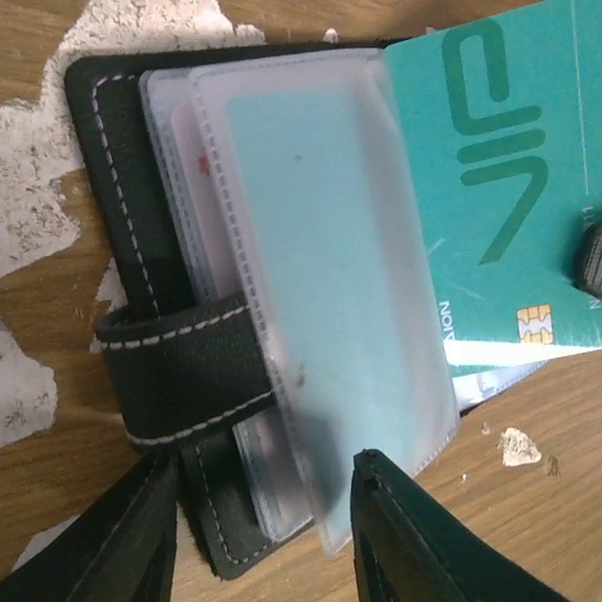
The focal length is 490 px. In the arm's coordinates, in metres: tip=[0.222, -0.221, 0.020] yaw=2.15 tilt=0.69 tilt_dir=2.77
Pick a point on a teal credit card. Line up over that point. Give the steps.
Teal credit card: pixel (516, 100)
Where the gripper would land: (254, 477)
Offset right in the picture: about 0.062 m
Offset up in the picture: about 0.079 m
Picture right, in the arm's axes = (cos(yaw), sin(yaw)) = (cos(2.15), sin(2.15)) = (-0.547, 0.837)
Picture up, in the arm's axes = (-sin(yaw), cos(yaw)) = (-0.837, -0.547)
Move = offset right * picture right + offset up * picture up = 0.062 * (-0.547, 0.837) + 0.079 * (-0.837, -0.547) = (-0.100, 0.009) m
Goal = tip + move = (0.222, -0.221) + (-0.100, 0.009) = (0.122, -0.212) m
Distance to move = sqrt((-0.100)^2 + 0.009^2) = 0.100 m
Lined up to begin with (within 0.02 m)? 0.100 >= 0.02, so no
